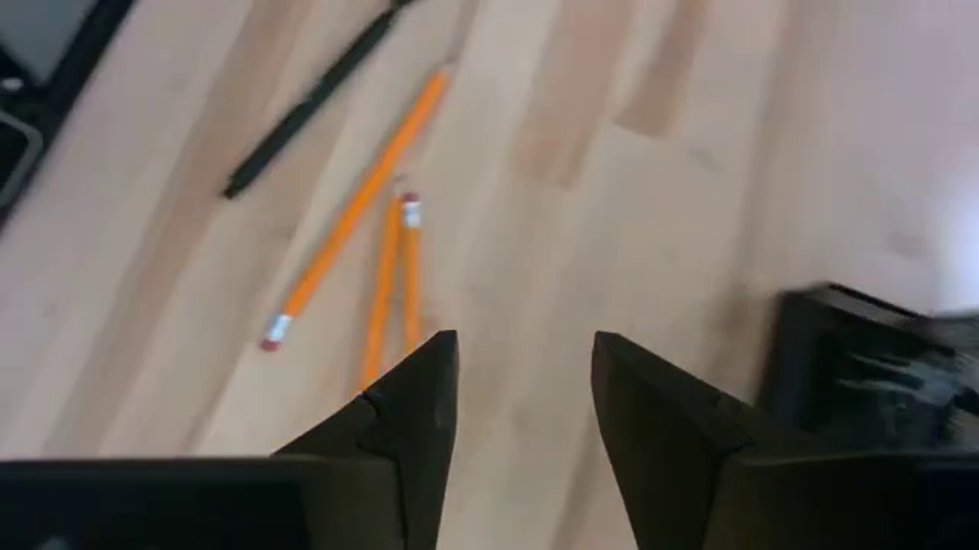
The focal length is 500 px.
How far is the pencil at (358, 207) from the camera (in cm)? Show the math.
Real span ≈ 18.3 cm
Edges: (267, 349), (449, 68)
Span in pixels = √((449 - 267)² + (349 - 68)²) = 335 px
Distance = focal length · real span / span in pixels = 500 · 18.3 / 335 = 27.3 cm
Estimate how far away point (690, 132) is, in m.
0.290
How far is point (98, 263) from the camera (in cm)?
25.0
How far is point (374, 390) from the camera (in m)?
0.076
